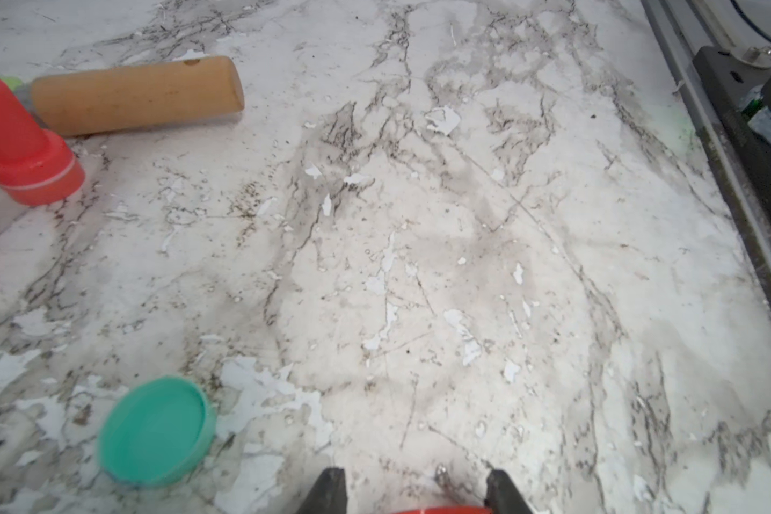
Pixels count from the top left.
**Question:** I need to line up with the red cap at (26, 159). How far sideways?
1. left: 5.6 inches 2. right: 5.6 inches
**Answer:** 1.

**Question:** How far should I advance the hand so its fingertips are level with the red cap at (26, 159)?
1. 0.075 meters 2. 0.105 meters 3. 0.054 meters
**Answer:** 1.

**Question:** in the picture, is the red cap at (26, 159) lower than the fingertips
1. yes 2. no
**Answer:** 2.

